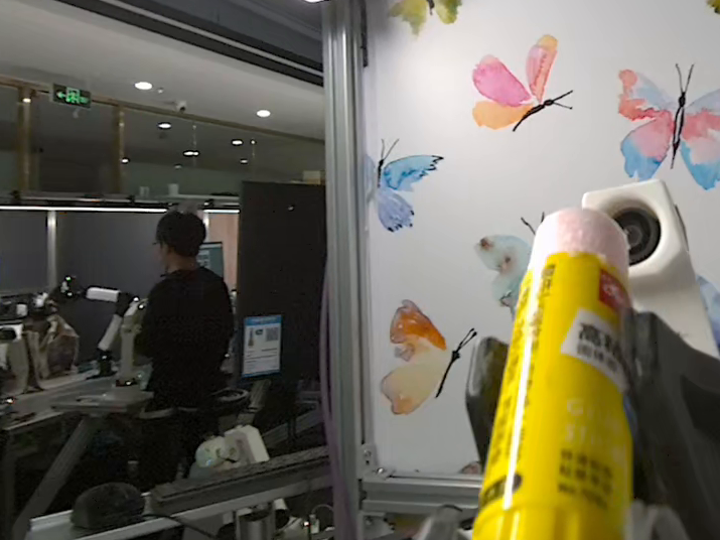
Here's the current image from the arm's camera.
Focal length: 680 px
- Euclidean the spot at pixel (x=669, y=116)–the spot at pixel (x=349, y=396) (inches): 17
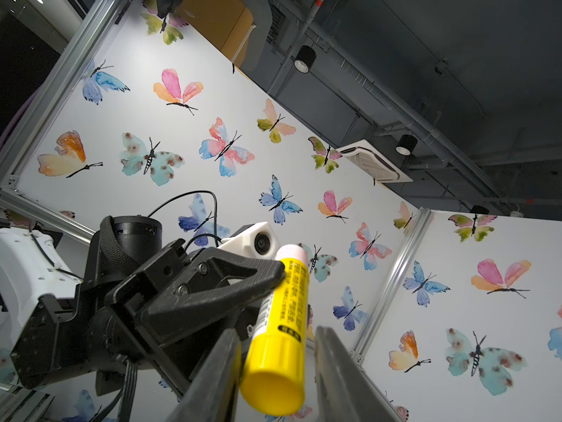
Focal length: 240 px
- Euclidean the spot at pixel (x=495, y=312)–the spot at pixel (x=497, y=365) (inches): 4
